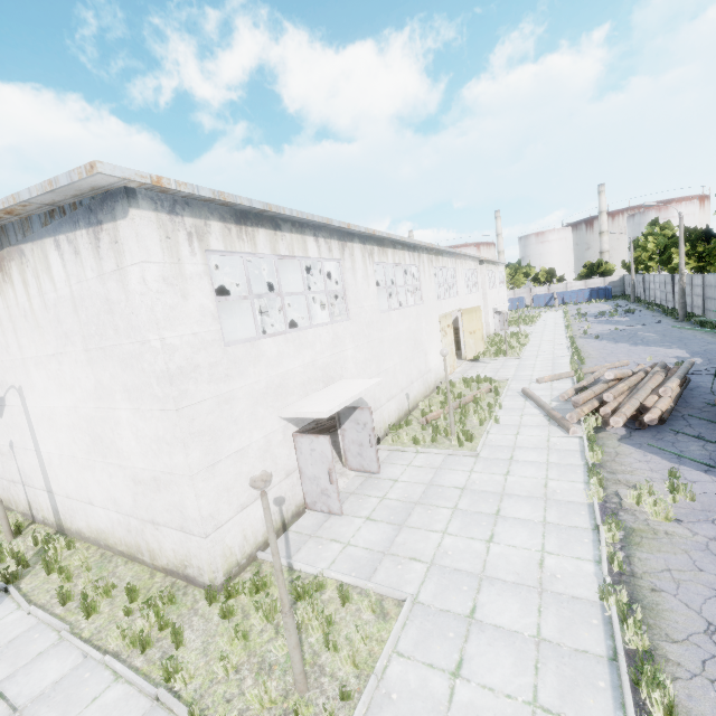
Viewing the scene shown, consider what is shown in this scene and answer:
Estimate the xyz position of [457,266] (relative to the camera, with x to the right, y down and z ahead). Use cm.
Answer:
(728, -671, 2633)

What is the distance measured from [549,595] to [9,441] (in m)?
15.3

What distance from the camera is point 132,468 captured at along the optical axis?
7953 millimetres

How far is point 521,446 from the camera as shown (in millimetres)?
11844

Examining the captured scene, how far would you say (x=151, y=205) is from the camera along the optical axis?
21.5ft

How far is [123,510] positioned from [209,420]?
12.1ft

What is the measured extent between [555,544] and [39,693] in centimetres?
943

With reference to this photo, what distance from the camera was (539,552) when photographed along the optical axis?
719cm

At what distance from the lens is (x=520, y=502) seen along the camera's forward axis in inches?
349

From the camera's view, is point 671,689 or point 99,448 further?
point 99,448

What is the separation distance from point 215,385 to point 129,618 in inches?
190

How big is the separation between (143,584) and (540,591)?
323 inches

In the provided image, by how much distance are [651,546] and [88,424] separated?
487 inches

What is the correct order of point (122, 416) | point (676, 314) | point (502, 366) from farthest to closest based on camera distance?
point (676, 314) → point (502, 366) → point (122, 416)

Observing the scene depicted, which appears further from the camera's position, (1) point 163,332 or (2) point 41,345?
(2) point 41,345

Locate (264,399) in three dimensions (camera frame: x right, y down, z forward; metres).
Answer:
(-2.28, 1.03, 8.75)

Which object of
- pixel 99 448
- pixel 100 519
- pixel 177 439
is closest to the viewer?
pixel 177 439

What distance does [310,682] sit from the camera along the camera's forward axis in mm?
5316

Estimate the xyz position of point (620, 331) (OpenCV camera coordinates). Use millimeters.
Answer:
(21904, -2195, 29891)

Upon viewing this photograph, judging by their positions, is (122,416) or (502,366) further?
(502,366)

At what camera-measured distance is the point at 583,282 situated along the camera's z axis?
66.8 m

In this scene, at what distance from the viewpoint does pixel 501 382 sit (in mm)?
20000

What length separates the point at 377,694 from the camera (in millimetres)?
5031
